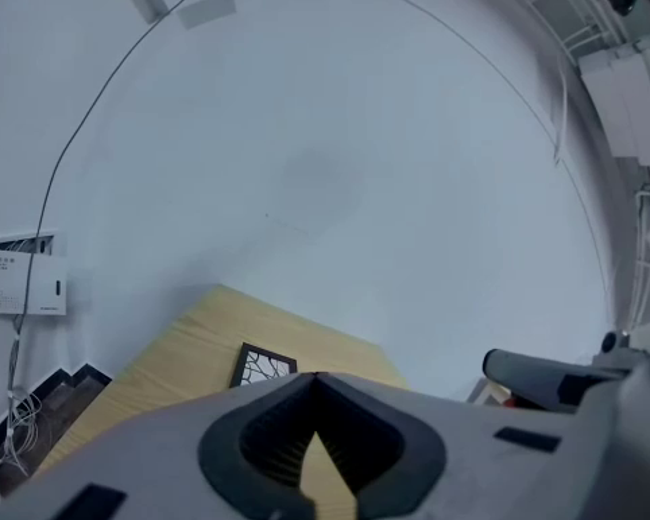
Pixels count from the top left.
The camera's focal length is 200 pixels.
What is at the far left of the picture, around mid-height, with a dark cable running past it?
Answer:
It is a white box mounted on the wall.
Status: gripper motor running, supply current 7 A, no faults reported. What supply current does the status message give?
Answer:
7 A
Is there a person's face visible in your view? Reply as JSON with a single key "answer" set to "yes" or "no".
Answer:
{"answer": "no"}
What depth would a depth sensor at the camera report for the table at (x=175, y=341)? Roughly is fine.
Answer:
The table at (x=175, y=341) appears at a camera distance of 269 millimetres.
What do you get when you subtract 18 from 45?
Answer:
27
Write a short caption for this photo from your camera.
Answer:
Gripper above a wooden surface by a white wall
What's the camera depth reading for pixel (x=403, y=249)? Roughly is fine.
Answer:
Pixel (x=403, y=249) is at a depth of 666 millimetres.
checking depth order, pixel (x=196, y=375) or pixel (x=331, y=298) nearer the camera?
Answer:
Looking at pixel (x=196, y=375) and pixel (x=331, y=298), what sits nearer the lens is pixel (x=196, y=375).
